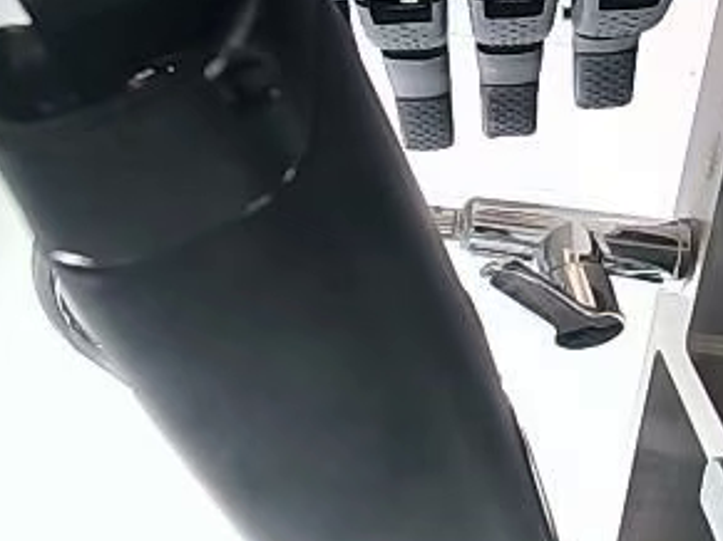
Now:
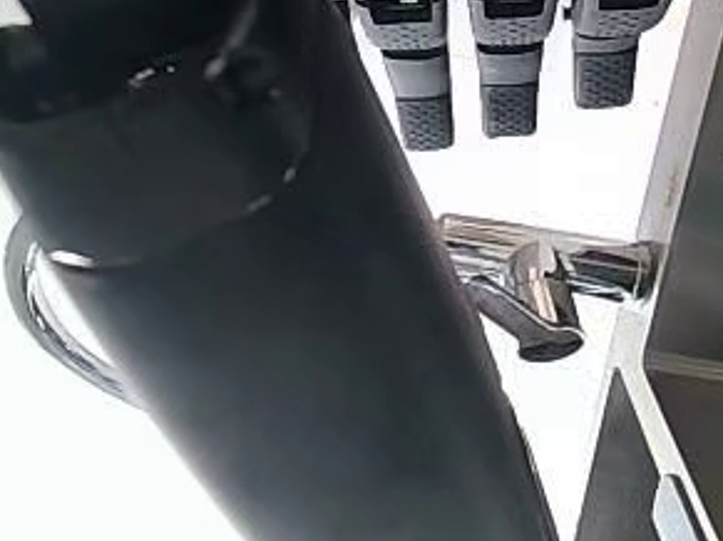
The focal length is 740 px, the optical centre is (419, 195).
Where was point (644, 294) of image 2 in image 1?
[686, 274]
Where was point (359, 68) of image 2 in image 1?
on the gripper
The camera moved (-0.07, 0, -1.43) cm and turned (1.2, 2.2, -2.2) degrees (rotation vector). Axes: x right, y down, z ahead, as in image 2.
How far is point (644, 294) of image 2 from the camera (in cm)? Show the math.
Same point in image 1: (686, 274)
Lens distortion: small
Without the rotation = (686, 274) rotated by (-1.2, -2.2, 2.2) degrees = (651, 298)
Shift in x = 651 - 644 = 7 px, too small to triangulate
Estimated depth ≈ 45.3 cm
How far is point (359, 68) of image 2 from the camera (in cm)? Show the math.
Same point in image 1: it moves with the camera, so can't triangulate
Estimated depth ≈ 6.3 cm
